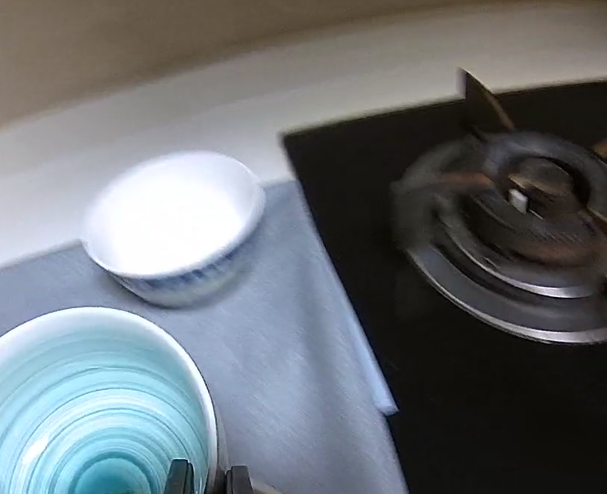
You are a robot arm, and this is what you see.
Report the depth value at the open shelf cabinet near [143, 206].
no open shelf cabinet in this image

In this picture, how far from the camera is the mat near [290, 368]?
~0.325 metres

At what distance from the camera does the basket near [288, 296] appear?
not in this picture

